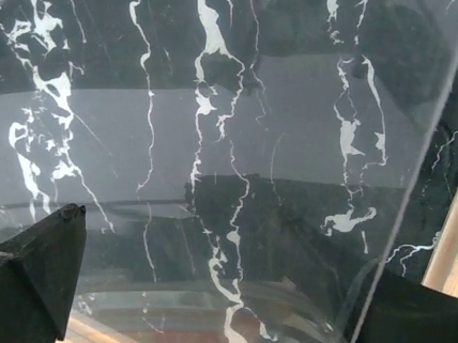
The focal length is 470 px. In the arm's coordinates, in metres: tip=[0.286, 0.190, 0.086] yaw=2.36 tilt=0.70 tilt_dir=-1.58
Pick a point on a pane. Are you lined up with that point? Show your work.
Pane: at (201, 48)
Going straight down, the gripper lands at: (260, 145)
Error right in the image ≈ -0.030 m
Error up in the image ≈ 0.041 m
Image right, in the arm's axes = (cos(yaw), sin(yaw)) = (cos(2.36), sin(2.36)) = (-0.710, 0.704)
Image up, in the arm's axes = (-sin(yaw), cos(yaw)) = (-0.704, -0.710)
Move = error right · image right + error up · image up = -0.030 · (-0.710, 0.704) + 0.041 · (-0.704, -0.710) = (-0.008, -0.050) m
New position = tip + move = (0.286, 0.190) + (-0.008, -0.050) = (0.278, 0.140) m
Distance to move = √((-0.008)² + (-0.050)²) = 0.051 m
Lined up (within 0.02 m)? 0.051 ≥ 0.02, so no
